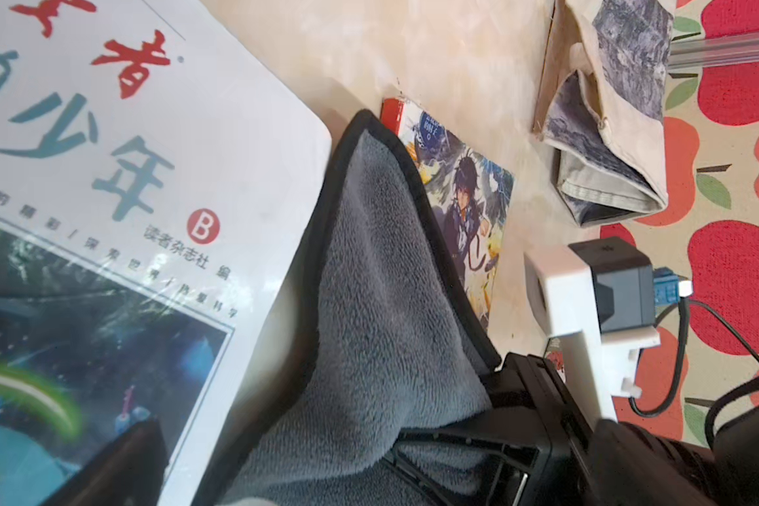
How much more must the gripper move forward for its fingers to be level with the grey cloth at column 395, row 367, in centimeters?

Looks like 7.3cm.

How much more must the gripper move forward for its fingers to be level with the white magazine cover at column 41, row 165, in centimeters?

Looks like 4.1cm.

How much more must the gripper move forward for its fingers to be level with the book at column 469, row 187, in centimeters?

Looks like 21.4cm.

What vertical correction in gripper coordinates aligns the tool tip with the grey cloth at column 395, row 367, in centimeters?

The gripper should go 6.0cm down.

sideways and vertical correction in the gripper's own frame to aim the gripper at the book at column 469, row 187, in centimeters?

Shift 6.6cm right and 5.0cm down.

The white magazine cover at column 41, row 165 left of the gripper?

Yep

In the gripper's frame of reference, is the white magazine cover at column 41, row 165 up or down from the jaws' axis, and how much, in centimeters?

Move 4.2cm up.

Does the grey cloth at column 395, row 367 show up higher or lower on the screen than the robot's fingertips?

The grey cloth at column 395, row 367 is higher in the picture.

